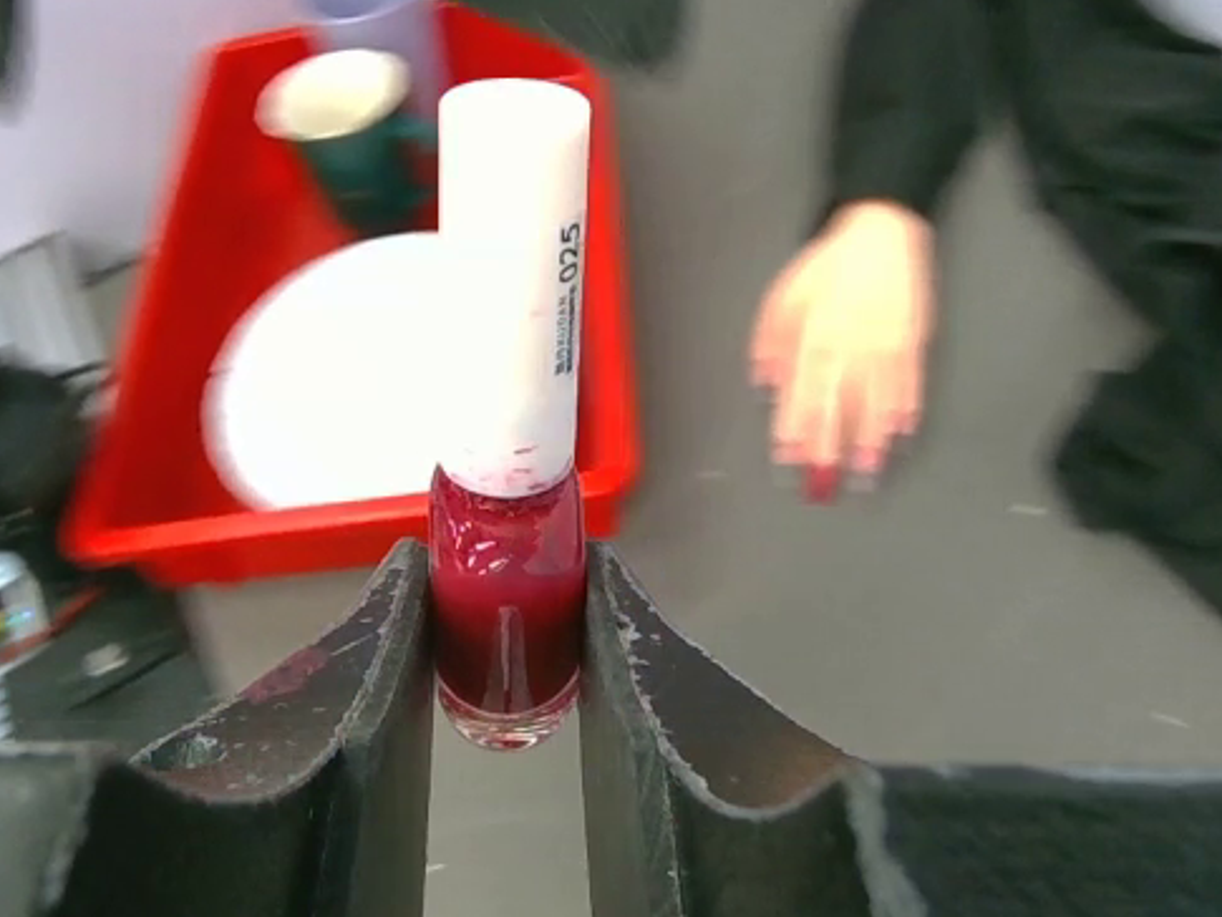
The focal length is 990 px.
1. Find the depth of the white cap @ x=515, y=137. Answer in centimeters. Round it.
9
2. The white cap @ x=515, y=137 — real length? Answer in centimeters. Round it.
5
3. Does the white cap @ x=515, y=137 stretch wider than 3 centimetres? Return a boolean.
false
